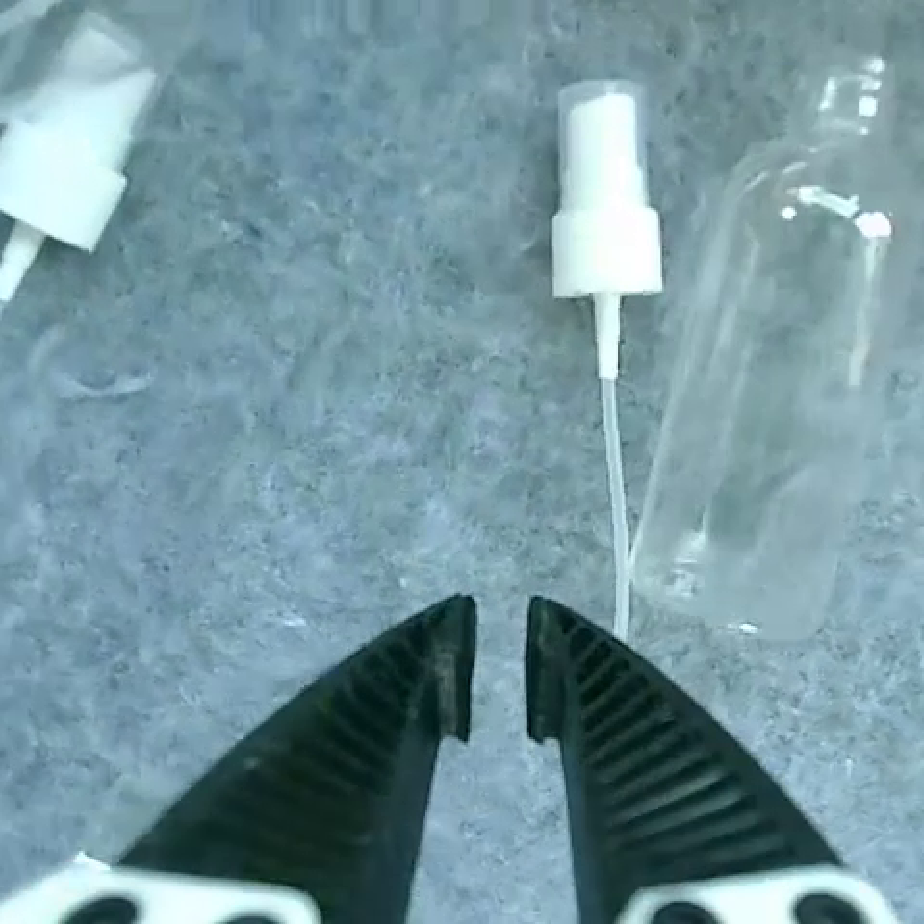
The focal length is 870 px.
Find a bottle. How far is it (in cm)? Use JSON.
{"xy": [792, 293], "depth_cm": 19.9}
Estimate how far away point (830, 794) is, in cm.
22.1
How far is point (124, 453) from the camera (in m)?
0.19
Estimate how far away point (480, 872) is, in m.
0.22
